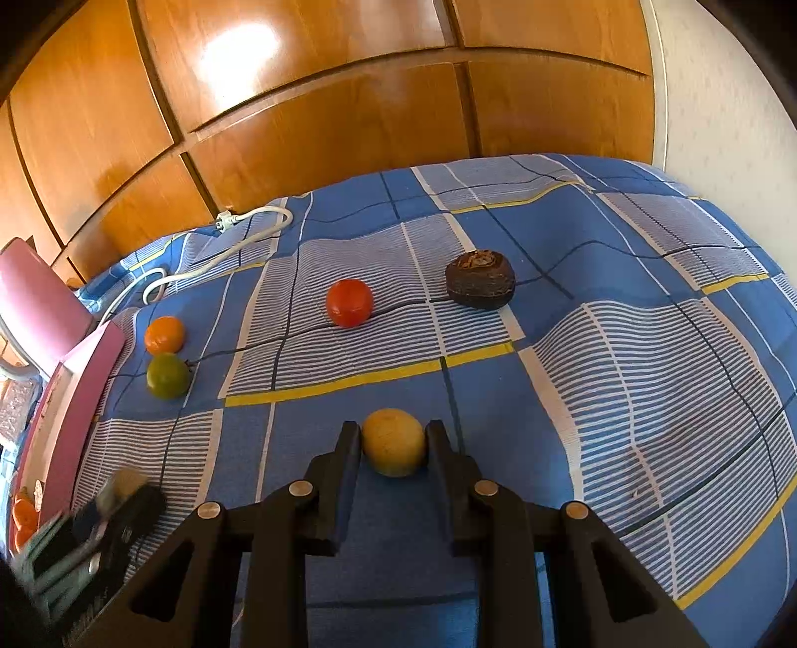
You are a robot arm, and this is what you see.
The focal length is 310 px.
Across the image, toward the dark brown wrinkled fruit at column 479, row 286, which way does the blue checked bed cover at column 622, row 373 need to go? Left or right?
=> left
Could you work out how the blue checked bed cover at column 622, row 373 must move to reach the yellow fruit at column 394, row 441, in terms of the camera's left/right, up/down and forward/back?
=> 10.5 cm to the left / 2.2 cm down / 0.4 cm back
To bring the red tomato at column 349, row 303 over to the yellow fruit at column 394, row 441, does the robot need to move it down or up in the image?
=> down
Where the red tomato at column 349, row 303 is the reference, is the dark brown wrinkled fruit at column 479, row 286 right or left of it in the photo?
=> right
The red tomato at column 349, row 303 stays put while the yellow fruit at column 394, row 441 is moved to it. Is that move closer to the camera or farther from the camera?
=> farther
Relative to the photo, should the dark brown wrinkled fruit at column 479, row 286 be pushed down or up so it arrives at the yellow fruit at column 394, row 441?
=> down
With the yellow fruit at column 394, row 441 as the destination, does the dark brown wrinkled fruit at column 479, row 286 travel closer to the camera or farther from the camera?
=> closer
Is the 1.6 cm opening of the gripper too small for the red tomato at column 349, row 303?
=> yes
